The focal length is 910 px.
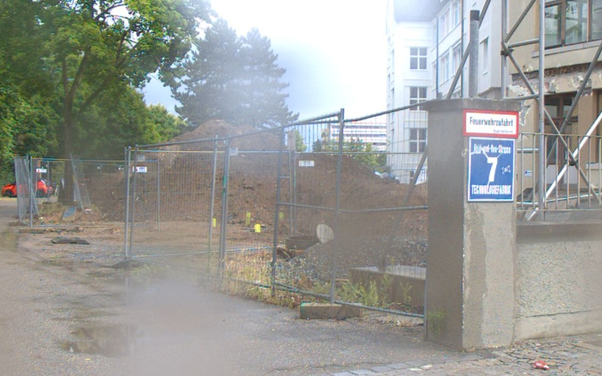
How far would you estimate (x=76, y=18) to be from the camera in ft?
102

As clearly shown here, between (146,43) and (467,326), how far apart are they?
24512mm

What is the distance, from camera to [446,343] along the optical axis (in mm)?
7394

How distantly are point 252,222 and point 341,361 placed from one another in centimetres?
2123

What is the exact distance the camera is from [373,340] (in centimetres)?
754

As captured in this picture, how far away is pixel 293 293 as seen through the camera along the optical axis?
1015cm

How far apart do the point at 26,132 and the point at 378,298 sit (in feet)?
235

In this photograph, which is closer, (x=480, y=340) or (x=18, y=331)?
(x=480, y=340)

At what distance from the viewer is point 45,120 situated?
79.0m

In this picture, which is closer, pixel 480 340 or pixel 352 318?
pixel 480 340

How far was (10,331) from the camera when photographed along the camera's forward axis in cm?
823

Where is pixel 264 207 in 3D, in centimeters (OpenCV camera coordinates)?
(-119, 60, 2976)

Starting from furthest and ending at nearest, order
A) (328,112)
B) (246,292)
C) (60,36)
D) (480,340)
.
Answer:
(60,36), (246,292), (328,112), (480,340)

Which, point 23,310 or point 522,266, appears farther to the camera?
point 23,310

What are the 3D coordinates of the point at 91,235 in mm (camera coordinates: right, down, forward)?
(-5285, 1158, 23156)

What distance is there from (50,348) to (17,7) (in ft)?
92.3

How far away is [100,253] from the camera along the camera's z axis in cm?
1888

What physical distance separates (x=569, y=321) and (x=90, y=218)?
23196 millimetres

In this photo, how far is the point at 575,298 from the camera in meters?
7.92

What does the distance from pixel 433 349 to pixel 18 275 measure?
26.3ft

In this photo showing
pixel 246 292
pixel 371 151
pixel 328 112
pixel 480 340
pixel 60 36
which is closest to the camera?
pixel 480 340

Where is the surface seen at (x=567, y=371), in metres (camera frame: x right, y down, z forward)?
(1.97, 1.29, 6.57)

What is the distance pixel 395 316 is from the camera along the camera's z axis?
8.71 metres
